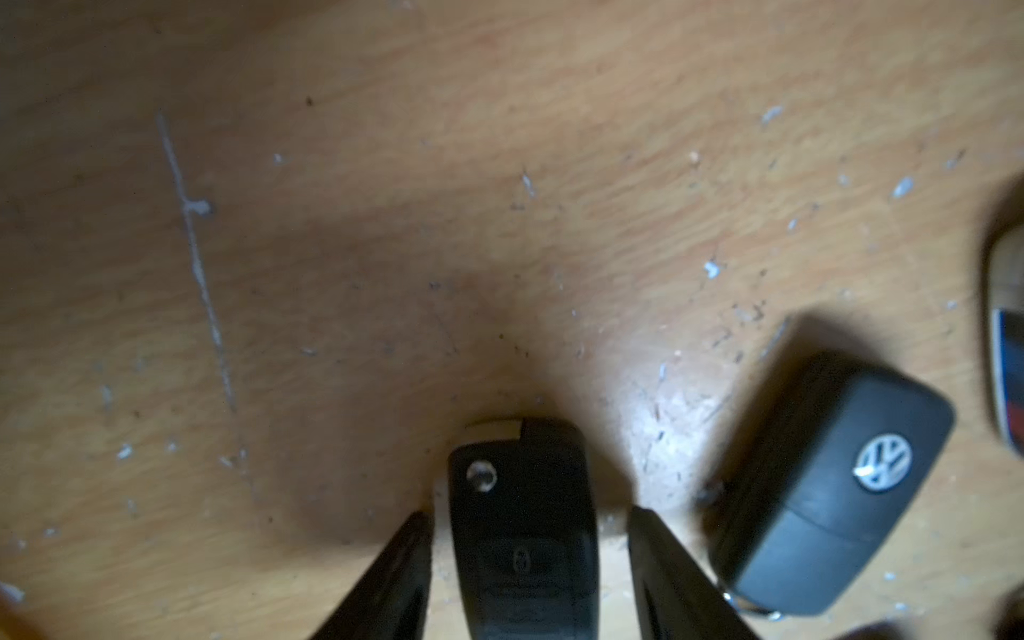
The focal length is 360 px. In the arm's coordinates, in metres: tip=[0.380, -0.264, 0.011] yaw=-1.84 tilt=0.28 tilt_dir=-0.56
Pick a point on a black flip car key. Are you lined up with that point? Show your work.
Black flip car key: at (523, 531)
Where the gripper would land: (525, 526)
Gap right in the picture ≈ -0.002 m
Gap up in the picture ≈ 0.014 m
Picture right, in the arm's axes = (cos(yaw), sin(yaw)) = (cos(-1.84), sin(-1.84)) = (-0.266, -0.964)
Picture up, in the arm's axes = (-sin(yaw), cos(yaw)) = (0.964, -0.266)
Move = gap right × picture right + gap up × picture up = -0.002 × (-0.266, -0.964) + 0.014 × (0.964, -0.266) = (0.014, -0.002) m
Goal = tip + move = (0.380, -0.264) + (0.014, -0.002) = (0.394, -0.266) m
Distance to move = √(0.014² + (-0.002)²) = 0.014 m
Lined up (within 0.02 m)? 0.014 < 0.02, so yes
